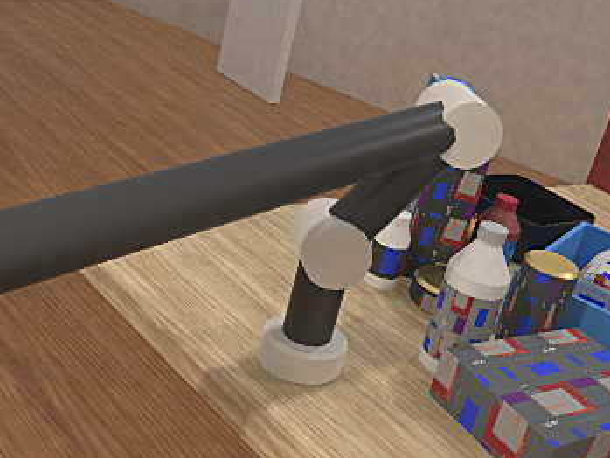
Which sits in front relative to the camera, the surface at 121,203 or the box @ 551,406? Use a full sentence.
From the camera's viewpoint, the closer of the surface at 121,203 and the box @ 551,406 is the surface at 121,203.
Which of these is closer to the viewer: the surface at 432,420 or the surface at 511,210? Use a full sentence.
Weighing the surface at 432,420 against the surface at 511,210 for camera distance, the nearer is the surface at 432,420.
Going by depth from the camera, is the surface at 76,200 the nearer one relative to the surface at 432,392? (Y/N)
Y.
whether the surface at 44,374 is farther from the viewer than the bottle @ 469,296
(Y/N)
Y.
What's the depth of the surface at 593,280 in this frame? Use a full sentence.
The scene depth at the surface at 593,280 is 1.045 m.
